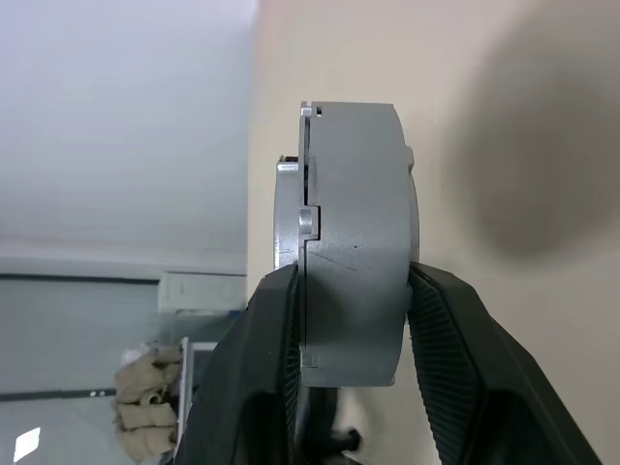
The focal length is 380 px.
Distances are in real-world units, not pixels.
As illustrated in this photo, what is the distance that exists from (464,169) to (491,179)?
1.9 centimetres

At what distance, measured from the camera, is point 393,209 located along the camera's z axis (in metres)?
0.089

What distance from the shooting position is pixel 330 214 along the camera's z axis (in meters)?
0.089

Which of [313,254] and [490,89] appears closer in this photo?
[313,254]

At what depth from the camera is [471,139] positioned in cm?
18.2

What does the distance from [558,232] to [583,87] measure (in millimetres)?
51

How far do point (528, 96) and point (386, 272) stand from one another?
116mm

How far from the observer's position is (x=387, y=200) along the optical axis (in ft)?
0.295

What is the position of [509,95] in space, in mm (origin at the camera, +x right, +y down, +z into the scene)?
(87, -59, 162)

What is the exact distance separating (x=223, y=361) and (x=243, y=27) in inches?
33.99

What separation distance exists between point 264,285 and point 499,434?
0.160 ft

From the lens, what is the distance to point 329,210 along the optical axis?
0.090 meters

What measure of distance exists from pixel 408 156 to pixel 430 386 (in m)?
0.053

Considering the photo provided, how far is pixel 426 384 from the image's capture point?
8.1 centimetres

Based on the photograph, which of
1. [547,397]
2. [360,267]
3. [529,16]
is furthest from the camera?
[529,16]

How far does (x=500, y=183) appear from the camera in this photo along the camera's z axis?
0.162m

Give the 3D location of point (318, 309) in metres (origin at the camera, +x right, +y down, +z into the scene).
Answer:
(0.003, 0.018, 0.090)

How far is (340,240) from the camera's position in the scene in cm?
8.8

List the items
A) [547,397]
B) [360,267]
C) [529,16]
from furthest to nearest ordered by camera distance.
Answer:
1. [529,16]
2. [360,267]
3. [547,397]

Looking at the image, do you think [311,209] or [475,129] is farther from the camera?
[475,129]

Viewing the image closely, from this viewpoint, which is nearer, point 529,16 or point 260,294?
point 260,294

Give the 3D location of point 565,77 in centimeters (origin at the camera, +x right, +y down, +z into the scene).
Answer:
(9.5, -5.7, 13.9)

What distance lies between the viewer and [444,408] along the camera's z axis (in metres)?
0.072
